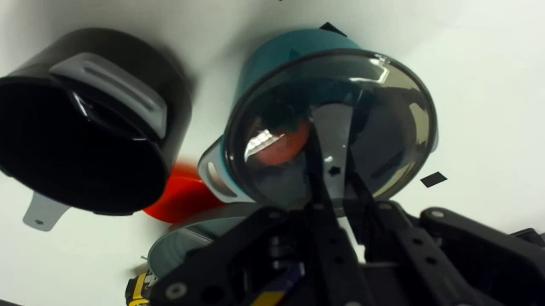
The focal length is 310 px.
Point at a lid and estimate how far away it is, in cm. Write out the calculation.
Location: (334, 116)
Opposite edges: (225, 134), (436, 118)
Size in pixels = sqrt((436 - 225)**2 + (134 - 118)**2) = 212 px
Actual size ~ 11.0 cm
Distance = focal length * actual size / size in pixels = 310 * 11.0 / 212 = 16.1 cm
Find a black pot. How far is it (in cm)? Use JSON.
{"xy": [84, 149], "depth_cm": 25.1}
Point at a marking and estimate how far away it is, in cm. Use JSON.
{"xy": [432, 179], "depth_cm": 32.9}
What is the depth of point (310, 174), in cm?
16.4
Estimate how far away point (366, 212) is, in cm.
13.1
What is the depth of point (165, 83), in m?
0.207
